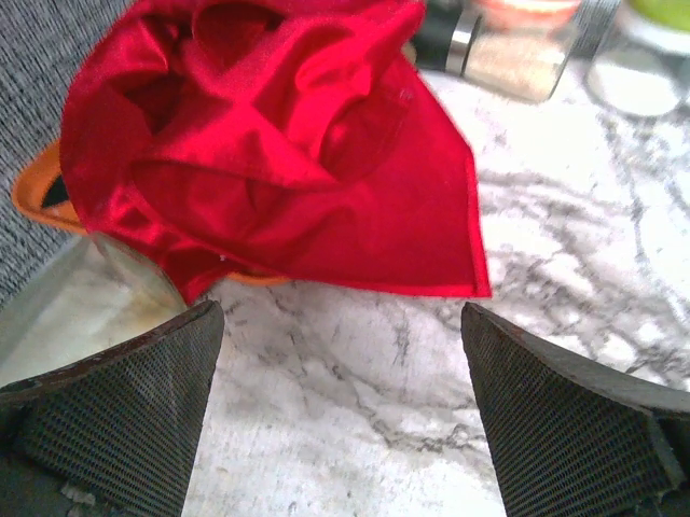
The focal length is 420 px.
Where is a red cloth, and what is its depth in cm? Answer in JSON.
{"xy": [264, 135], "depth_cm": 21.7}
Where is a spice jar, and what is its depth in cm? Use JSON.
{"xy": [636, 70], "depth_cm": 34.2}
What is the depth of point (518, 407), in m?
0.100
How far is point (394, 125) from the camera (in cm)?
28.3
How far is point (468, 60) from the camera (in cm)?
35.7
